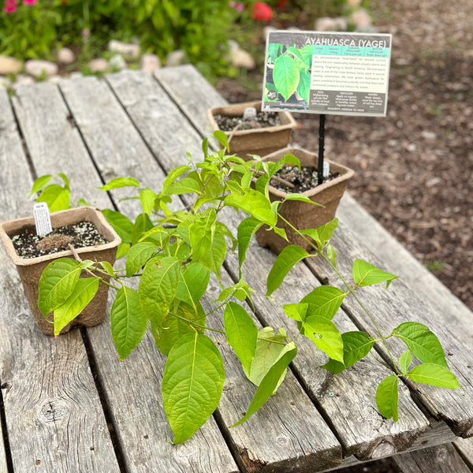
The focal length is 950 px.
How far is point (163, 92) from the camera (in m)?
1.678
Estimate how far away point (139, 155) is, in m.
1.459
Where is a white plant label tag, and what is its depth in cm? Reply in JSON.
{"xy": [42, 218], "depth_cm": 109.9}
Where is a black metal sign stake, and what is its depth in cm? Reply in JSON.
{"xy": [321, 149], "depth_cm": 117.6}
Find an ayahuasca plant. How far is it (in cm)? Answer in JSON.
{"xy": [188, 277], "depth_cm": 98.5}
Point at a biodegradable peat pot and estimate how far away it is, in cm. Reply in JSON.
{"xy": [303, 208], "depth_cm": 115.4}
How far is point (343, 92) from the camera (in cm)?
115.5
